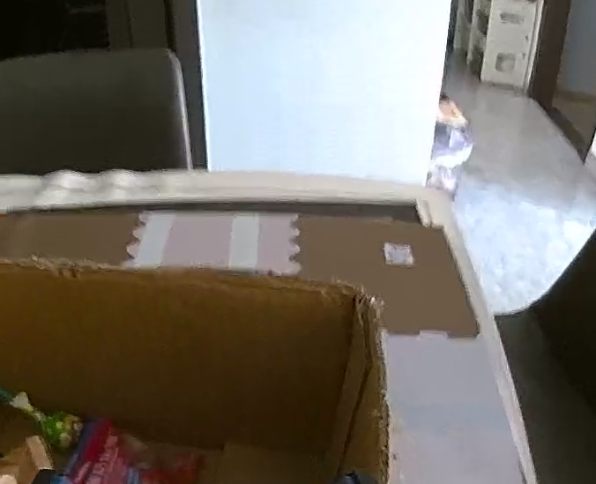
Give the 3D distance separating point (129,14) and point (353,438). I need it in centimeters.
About 152.4 centimeters.

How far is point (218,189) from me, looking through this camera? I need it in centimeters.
About 60.9 centimeters.

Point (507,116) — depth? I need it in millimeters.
About 2967 millimeters.

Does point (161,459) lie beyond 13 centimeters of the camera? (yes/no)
Yes.

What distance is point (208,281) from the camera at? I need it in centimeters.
About 24.8 centimeters.

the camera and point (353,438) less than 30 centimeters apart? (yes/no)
Yes.

